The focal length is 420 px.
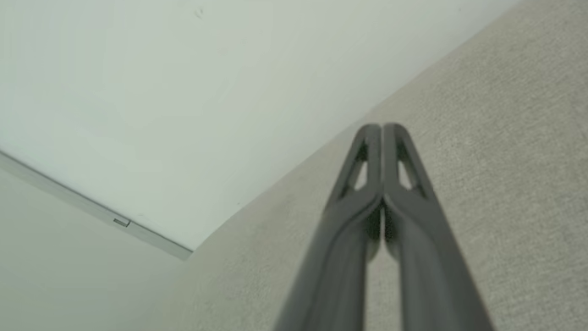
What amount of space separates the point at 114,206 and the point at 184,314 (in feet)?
2.064

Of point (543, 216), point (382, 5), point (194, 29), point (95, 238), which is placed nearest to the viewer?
point (543, 216)

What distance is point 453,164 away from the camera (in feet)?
1.008

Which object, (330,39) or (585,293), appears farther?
(330,39)

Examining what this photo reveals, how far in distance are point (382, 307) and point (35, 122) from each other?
3.202 ft

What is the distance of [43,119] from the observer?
1000mm

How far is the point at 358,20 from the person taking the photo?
627 mm

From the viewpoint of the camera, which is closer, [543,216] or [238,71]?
[543,216]

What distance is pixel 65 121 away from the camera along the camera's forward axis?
0.985m

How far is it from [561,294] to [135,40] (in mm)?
771

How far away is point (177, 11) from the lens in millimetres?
710

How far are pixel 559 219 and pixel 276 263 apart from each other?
1.044 feet

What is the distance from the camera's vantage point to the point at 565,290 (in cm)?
19.0

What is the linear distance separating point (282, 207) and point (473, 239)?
0.336m

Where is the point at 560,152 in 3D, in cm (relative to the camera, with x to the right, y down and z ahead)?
(16.2, -0.6, 22.8)

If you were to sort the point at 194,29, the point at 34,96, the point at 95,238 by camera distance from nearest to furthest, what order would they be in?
the point at 194,29 → the point at 34,96 → the point at 95,238

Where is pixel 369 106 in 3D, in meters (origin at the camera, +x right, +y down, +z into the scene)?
(0.136, -0.108, 0.735)

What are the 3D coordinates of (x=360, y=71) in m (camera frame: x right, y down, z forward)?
(0.113, -0.162, 0.691)

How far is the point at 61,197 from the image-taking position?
3.790 feet

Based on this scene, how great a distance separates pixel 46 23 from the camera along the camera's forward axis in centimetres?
80.7

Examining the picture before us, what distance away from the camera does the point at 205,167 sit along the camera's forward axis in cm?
97.4

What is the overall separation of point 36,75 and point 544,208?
970 mm

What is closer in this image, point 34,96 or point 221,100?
point 221,100
